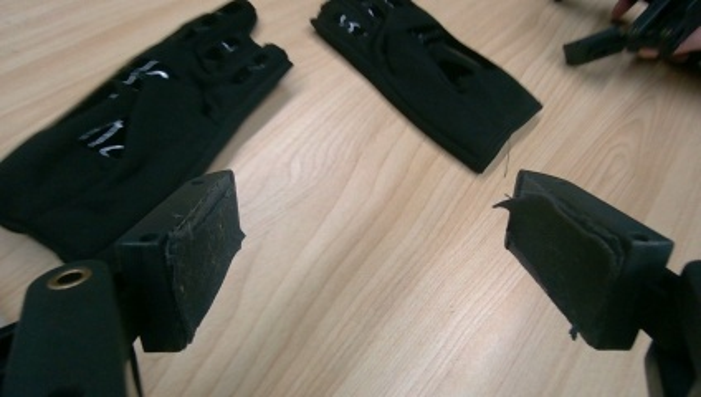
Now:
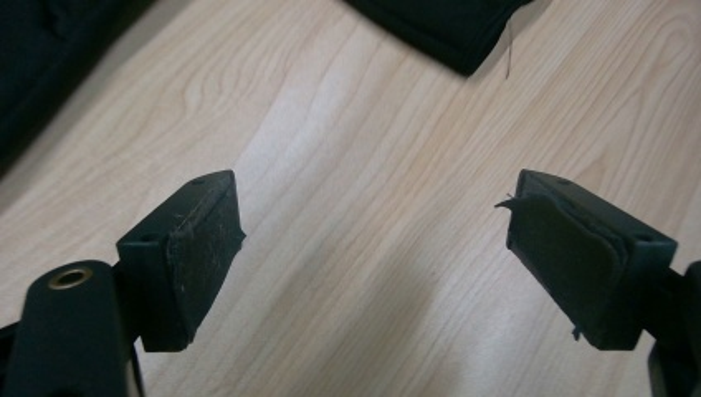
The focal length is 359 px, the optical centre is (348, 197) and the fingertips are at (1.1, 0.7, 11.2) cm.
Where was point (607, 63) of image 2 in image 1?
[572, 173]
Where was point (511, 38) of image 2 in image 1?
[509, 148]
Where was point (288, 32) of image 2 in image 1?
[359, 127]
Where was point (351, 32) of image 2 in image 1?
[401, 132]
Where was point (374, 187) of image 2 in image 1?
[414, 245]
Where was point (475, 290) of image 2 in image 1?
[477, 319]
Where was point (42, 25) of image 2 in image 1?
[202, 113]
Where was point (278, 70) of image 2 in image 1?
[353, 155]
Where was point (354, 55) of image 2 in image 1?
[404, 150]
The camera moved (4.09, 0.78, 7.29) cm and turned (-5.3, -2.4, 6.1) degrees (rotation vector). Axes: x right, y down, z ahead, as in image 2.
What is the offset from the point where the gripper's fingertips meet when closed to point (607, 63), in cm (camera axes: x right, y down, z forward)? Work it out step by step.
In image 1: (572, 173)
Lens distortion: small
Corrected for the turn = (572, 173) rotated by (5.3, 2.4, -6.1) degrees = (591, 113)
Parallax in y = 113 - 63 = 50 px
Pixels from centre = 113 - 197 = -84 px
Depth = (focal length * move down - pixels from centre * move ahead) / parallax = (359 * 0.78 - (-84) * 7.29) / 50 = (280.02 - (-612.36)) / 50 = 892.38 / 50 = 17.8 cm
Right of the camera: about 13.0 cm
Down from the camera: about -6.7 cm
From the fingertips = (right, down, depth) - fingertips = (13.0, -6.7, 17.8) - (1.1, 0.7, 11.2) = (11.9, -7.4, 6.6) cm
Between the fingers? no
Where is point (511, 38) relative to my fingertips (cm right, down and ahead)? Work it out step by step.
In image 1: (509, 148)
Lens distortion: small
Corrected for the turn = (509, 148) rotated by (5.3, 2.4, -6.1) degrees = (523, 94)
Parallax in y = 94 - 38 = 56 px
Pixels from centre = 94 - 197 = -103 px
Depth = (focal length * move down - pixels from centre * move ahead) / parallax = (359 * 0.78 - (-103) * 7.29) / 56 = (280.02 - (-750.87)) / 56 = 1030.89 / 56 = 18.4 cm
Right of the camera = (x - centre x) * depth / focal length = (511 - 348) * 18.4 / 359 = 8.4 cm
Down from the camera = (y - centre y) * depth / focal length = (38 - 197) * 18.4 / 359 = -8.1 cm
From the fingertips = (right, down, depth) - fingertips = (8.4, -8.1, 18.4) - (1.1, 0.7, 11.2) = (7.3, -8.8, 7.2) cm
Between the fingers? no
